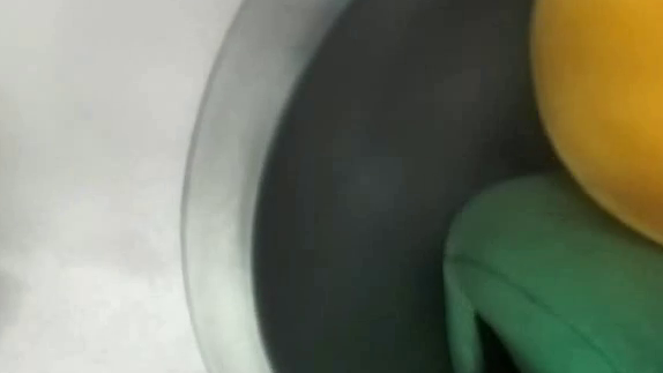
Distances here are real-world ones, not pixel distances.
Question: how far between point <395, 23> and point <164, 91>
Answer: 3.4 centimeters

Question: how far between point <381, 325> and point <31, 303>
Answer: 5.8 centimeters

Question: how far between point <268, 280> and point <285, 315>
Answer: 0.8 centimeters

